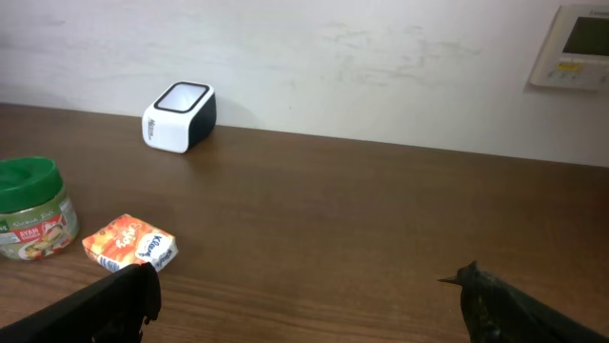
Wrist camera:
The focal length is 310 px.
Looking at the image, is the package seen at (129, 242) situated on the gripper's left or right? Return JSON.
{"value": "left"}

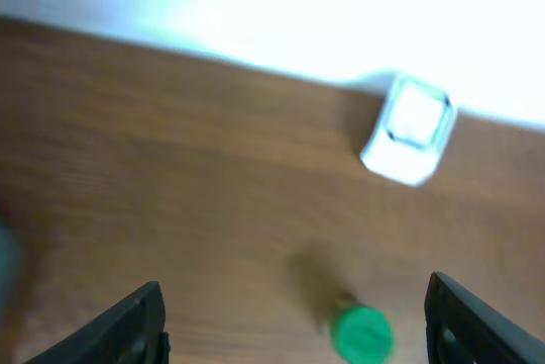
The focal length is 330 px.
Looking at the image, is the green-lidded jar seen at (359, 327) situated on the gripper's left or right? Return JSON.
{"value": "right"}

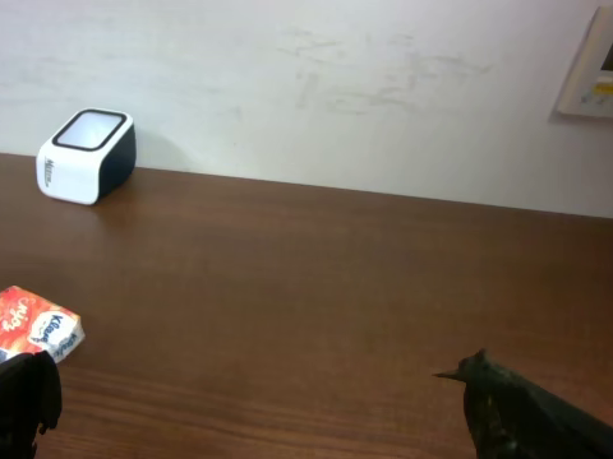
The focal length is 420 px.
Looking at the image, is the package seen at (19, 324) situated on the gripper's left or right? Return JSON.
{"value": "left"}

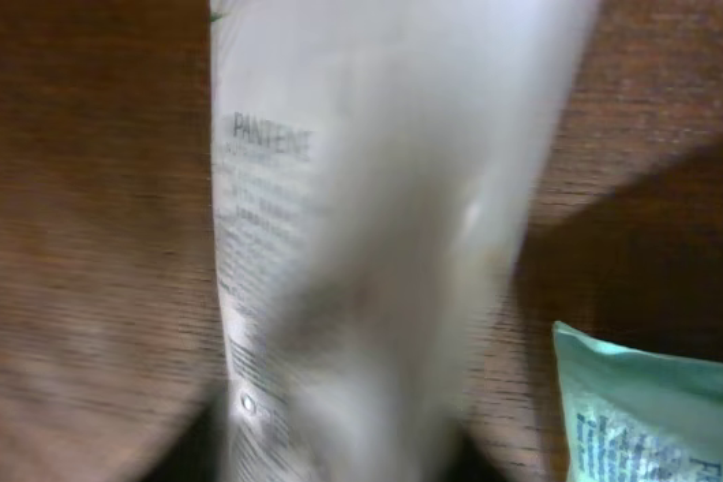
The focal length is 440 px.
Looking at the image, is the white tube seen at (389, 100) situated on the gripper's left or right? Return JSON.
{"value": "right"}

